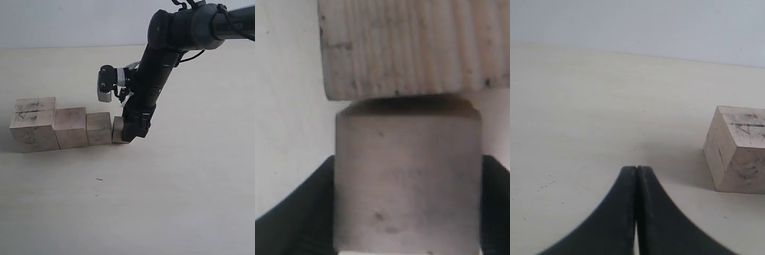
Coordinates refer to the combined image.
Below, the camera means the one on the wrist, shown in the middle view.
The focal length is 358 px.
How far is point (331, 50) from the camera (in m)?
0.085
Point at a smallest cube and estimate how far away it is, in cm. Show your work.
Location: (407, 179)
Edge pixels: (335, 173), (481, 177)
Span in the image = sqrt((481 - 335)**2 + (177 - 173)**2) = 146 px
Actual span ~ 3.7 cm
Distance from the camera = focal length * actual span / span in the image = 358 * 3.7 / 146 = 9.1 cm
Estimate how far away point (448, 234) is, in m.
0.090
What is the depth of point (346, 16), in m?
0.084
